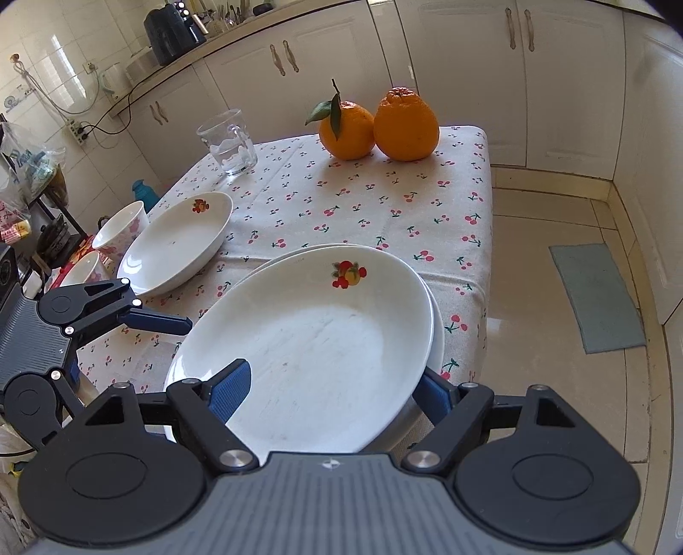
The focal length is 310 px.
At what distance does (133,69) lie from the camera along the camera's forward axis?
118.9cm

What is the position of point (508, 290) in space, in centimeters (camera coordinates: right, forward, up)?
(51.0, 81.4, 0.8)

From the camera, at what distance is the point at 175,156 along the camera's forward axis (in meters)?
1.596

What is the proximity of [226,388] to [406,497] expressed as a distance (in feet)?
0.256

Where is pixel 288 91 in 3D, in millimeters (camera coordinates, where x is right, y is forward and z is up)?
(-169, 1080, 807)

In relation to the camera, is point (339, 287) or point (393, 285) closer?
point (393, 285)

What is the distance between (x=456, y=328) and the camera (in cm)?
21.1

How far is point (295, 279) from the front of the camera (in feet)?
0.720

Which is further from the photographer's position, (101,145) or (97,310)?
(101,145)

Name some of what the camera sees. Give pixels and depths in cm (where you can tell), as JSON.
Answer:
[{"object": "glass mug", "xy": [228, 142]}, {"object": "table", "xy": [384, 192], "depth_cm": 33.6}, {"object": "top plate", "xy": [316, 341], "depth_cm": 18.6}]

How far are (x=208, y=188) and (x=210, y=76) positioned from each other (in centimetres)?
103.2

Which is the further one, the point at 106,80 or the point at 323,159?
the point at 106,80

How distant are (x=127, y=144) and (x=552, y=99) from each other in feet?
7.168

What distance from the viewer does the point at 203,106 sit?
4.097ft

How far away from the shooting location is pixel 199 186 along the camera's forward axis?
0.517m

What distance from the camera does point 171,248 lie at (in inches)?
15.99

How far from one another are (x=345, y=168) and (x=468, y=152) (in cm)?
16.2

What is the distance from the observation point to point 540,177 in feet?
3.123
